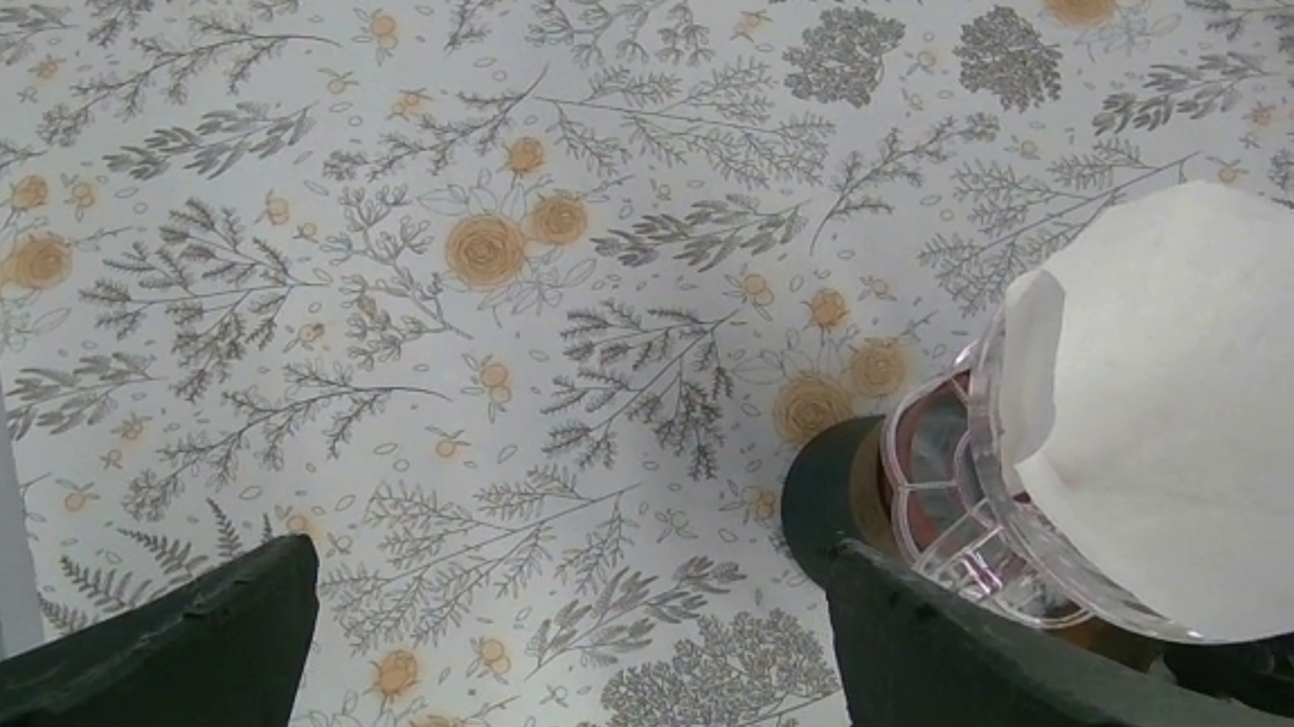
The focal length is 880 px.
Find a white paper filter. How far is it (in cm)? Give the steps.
Location: (1146, 392)
Edge pixels: (1146, 196), (1146, 604)
Apparent size = 604 - 196 = 408 px
True size ≈ 9.5 cm
Depth = focal length · true size / apparent size = 880 · 9.5 / 408 = 20.5 cm
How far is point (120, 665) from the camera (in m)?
0.09
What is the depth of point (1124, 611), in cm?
20.2
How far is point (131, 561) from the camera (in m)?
0.41
